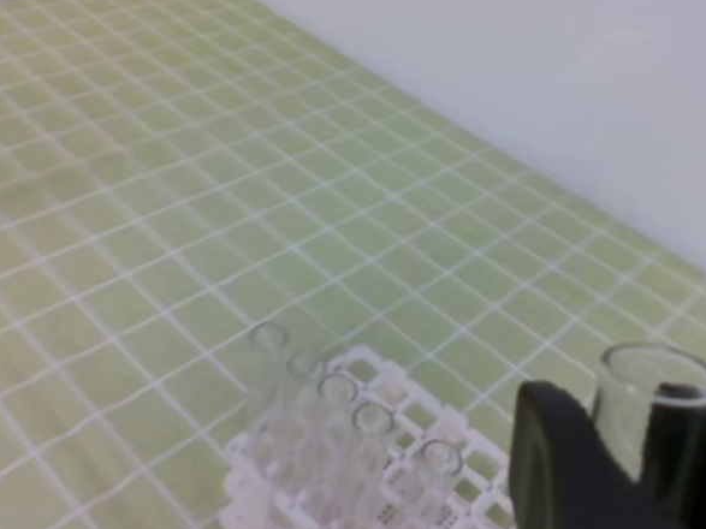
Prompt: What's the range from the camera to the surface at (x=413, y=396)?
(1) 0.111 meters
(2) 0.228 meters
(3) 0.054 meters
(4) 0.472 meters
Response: (4)

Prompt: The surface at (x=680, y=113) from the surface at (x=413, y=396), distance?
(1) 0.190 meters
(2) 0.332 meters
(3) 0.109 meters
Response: (2)

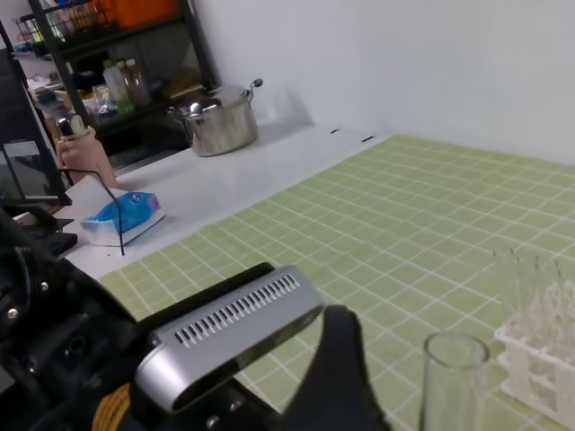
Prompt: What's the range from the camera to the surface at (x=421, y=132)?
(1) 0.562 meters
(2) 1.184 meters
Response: (2)

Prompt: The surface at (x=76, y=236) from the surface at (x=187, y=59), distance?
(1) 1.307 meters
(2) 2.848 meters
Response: (1)

